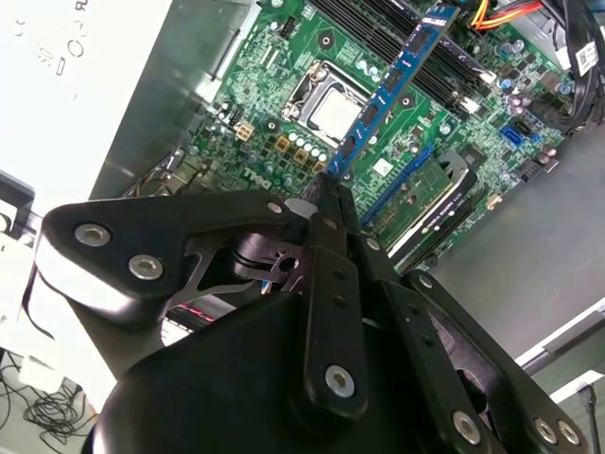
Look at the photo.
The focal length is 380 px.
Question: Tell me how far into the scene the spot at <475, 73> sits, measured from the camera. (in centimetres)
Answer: 25.7 cm

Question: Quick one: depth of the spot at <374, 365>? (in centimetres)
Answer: 8.1 cm

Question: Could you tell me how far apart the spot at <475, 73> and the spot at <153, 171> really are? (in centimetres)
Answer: 24.2 cm

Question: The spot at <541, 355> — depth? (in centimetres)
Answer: 19.5 cm

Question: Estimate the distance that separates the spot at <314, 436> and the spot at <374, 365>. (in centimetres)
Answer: 2.5 cm

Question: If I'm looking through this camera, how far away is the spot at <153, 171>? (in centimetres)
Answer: 28.1 cm

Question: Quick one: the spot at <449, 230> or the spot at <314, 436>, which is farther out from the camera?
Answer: the spot at <449, 230>

